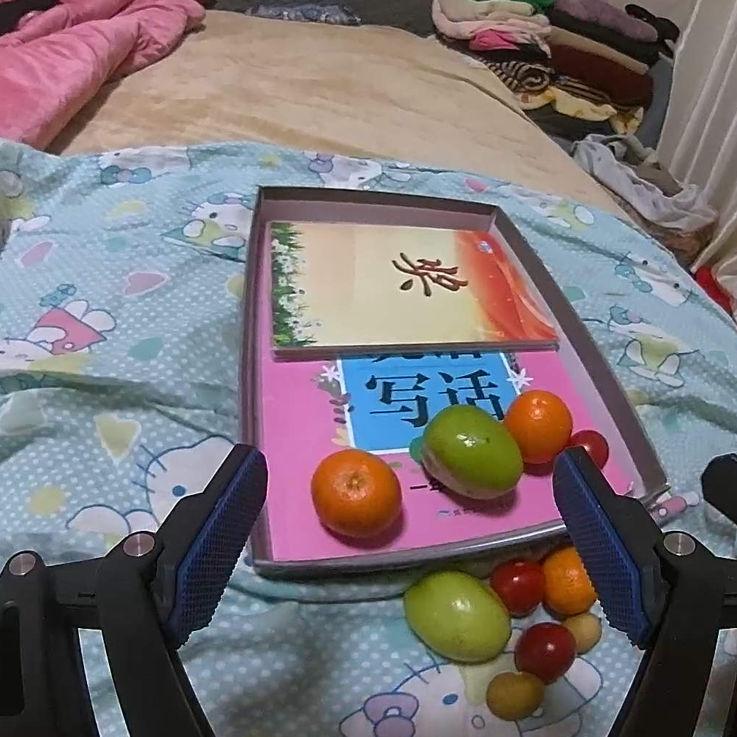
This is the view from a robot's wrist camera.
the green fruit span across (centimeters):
5.4
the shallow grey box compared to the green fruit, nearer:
green fruit
